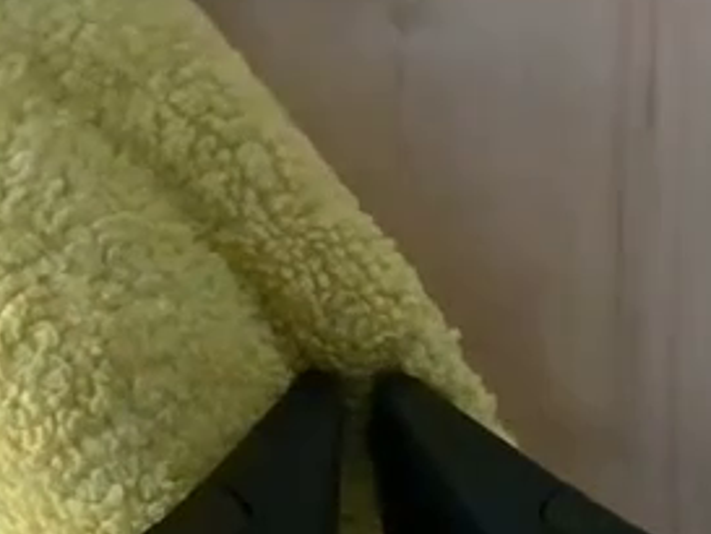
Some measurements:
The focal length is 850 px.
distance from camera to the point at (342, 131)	4.2 in
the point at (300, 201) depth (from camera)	3.9 in
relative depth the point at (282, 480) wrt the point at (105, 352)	-0.9 in
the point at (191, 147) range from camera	3.9 in
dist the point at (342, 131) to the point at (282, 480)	1.9 in
